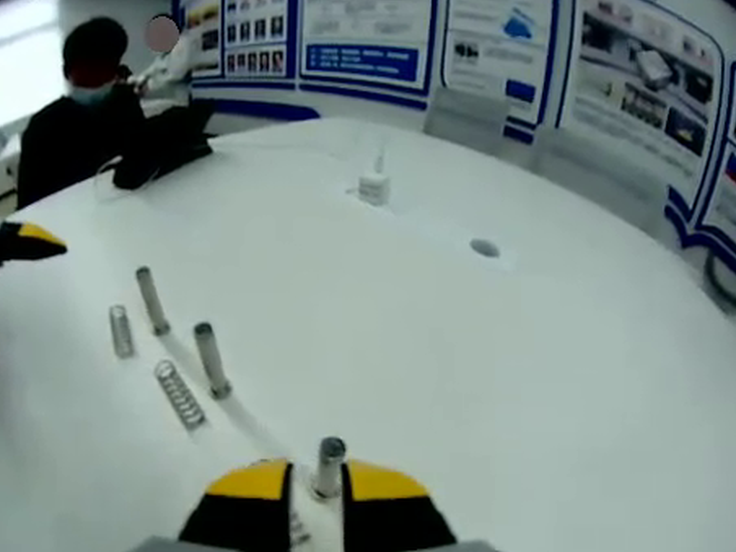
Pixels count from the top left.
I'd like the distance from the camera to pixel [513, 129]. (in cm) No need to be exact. 178 centimeters.
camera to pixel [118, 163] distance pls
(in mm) 444 millimeters.
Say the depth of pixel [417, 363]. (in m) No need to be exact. 0.25 meters.
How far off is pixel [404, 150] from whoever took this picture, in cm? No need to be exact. 77 centimeters.
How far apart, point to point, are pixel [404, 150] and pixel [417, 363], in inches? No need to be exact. 25 inches.
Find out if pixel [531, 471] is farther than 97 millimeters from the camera Yes.
